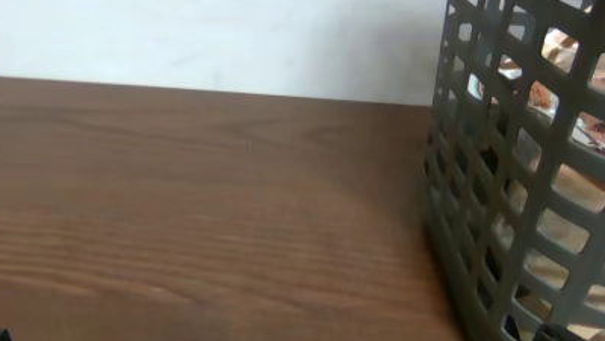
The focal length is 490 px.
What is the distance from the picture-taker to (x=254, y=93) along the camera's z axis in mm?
609

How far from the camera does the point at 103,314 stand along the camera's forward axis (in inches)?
11.52

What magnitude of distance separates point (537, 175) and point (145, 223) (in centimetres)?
27.2

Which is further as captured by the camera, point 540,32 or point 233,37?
point 233,37

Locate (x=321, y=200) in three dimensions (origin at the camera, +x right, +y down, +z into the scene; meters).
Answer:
(0.015, 0.026, 0.428)

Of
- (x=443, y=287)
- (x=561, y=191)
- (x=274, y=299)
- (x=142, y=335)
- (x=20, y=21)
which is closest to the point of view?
(x=561, y=191)

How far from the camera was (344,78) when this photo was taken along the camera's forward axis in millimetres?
605

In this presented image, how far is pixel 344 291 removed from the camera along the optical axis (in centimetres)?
33.8

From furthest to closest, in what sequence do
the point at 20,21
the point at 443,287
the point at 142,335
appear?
the point at 20,21, the point at 443,287, the point at 142,335

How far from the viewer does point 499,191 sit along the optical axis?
0.26m

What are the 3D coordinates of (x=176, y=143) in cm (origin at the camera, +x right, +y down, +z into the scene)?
(-12.8, -2.7, 48.5)

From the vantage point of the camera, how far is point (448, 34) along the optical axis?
34.6 cm

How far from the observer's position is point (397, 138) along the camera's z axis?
54.3 centimetres

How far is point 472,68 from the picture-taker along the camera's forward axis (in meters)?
0.30

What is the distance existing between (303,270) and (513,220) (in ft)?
0.50

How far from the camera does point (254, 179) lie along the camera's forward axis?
44.4cm

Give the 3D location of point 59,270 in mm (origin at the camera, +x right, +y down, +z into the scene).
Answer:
(-166, 68, 318)

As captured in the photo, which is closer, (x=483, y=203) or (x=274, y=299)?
(x=483, y=203)

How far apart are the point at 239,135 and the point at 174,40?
156mm

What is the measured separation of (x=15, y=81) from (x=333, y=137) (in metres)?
0.40

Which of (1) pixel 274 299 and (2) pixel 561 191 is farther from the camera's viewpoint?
(1) pixel 274 299

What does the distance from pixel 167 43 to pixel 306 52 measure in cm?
16.5
